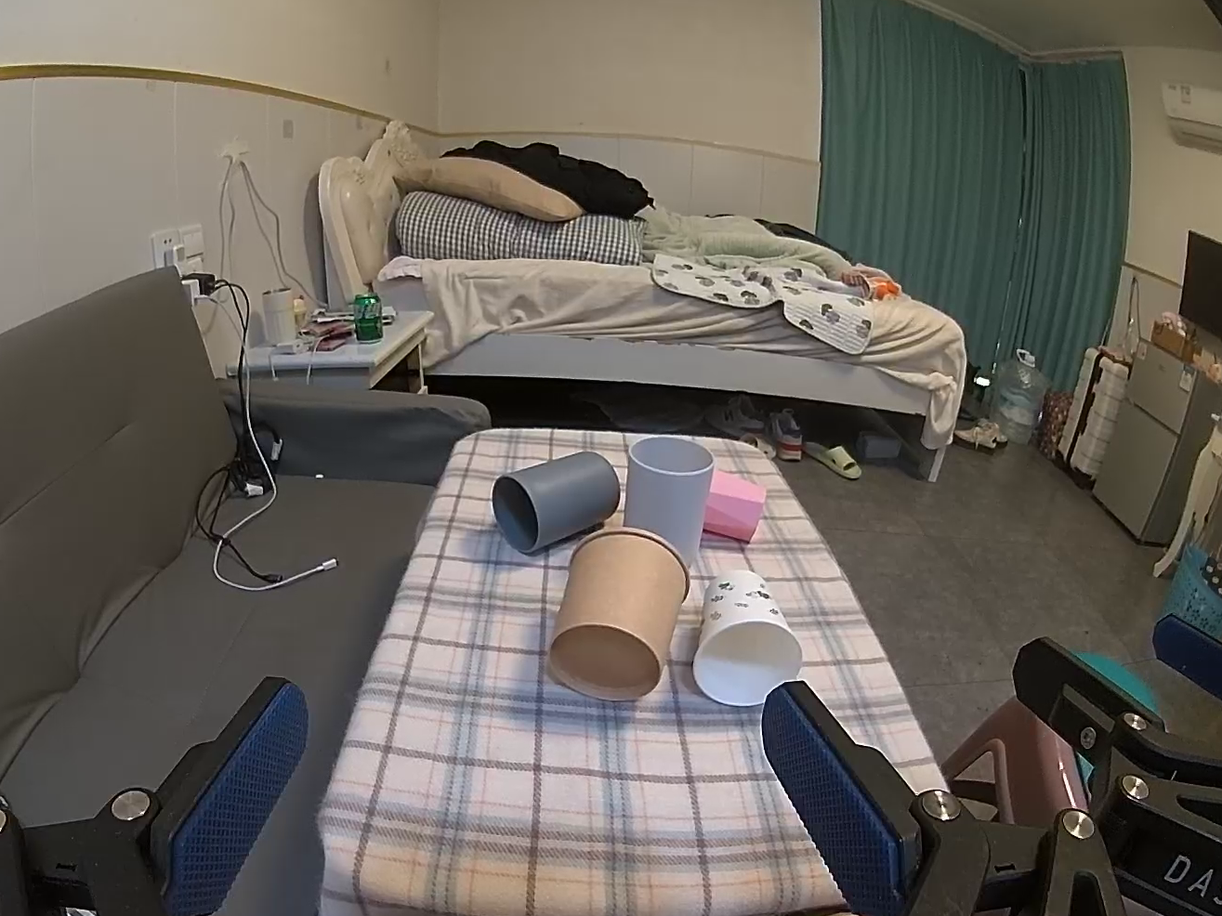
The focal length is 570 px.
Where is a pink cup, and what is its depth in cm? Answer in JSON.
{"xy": [733, 503], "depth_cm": 50.4}
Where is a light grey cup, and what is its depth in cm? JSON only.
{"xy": [668, 490], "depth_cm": 43.4}
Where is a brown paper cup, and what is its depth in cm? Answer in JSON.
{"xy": [620, 613], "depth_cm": 33.5}
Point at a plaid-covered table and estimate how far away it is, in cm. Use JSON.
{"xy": [555, 799], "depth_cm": 30.1}
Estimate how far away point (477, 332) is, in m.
1.643
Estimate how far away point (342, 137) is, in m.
1.531
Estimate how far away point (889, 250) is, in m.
2.586
